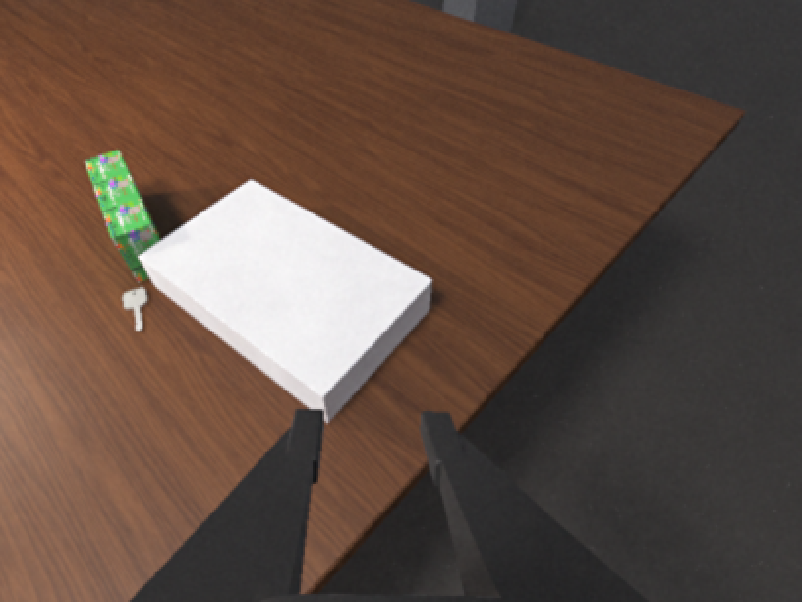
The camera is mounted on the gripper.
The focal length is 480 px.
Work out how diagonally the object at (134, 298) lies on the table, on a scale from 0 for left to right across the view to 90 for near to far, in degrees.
65

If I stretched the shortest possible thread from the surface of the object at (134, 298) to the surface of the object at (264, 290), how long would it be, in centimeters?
1.1

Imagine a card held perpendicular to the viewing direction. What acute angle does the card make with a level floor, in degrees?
38

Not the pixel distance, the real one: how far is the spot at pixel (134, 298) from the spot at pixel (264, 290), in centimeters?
16.2

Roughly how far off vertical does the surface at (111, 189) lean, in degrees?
90

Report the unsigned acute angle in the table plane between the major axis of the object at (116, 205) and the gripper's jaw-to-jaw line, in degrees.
60

